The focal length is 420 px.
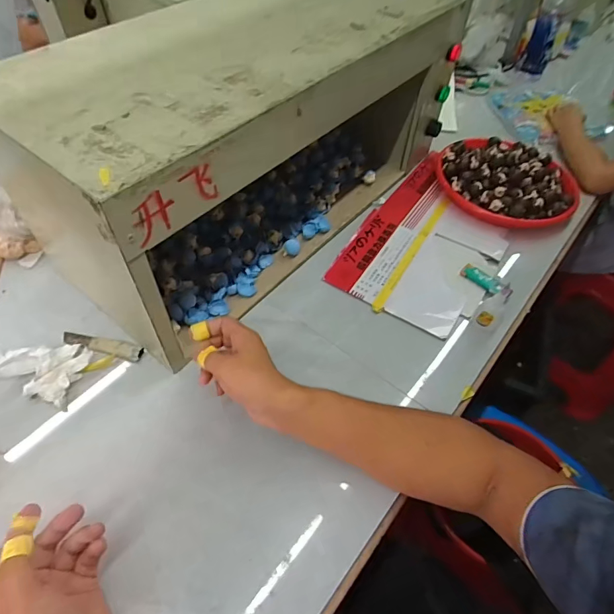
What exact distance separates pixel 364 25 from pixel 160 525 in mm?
661

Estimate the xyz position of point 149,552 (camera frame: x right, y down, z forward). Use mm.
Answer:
(-162, 253, 435)

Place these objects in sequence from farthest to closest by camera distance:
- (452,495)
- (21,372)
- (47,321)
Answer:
(47,321) → (21,372) → (452,495)

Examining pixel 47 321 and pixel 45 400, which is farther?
pixel 47 321

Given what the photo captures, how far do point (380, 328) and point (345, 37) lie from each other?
0.377m

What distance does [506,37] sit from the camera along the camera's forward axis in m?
1.123

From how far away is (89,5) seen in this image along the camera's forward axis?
2.230ft

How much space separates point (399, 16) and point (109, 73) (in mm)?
383

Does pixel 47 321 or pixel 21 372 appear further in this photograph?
pixel 47 321

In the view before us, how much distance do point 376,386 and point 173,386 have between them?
0.267 m

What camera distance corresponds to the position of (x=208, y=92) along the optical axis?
441 millimetres

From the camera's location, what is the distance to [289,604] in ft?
1.340

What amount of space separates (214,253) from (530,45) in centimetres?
93.0

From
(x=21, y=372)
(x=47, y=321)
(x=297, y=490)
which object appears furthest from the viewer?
(x=47, y=321)

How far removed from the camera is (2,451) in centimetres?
48.1

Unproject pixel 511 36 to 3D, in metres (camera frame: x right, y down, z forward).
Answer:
(0.523, -0.692, 1.078)

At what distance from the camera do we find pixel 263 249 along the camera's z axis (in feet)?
2.130

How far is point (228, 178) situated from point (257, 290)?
0.215m

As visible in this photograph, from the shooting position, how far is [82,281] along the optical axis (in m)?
0.622

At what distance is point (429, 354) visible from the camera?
58.6 cm

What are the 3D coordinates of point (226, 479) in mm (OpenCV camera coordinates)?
(-92, 197, 484)

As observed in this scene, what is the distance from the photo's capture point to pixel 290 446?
49.6 centimetres

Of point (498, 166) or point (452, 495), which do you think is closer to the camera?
point (452, 495)
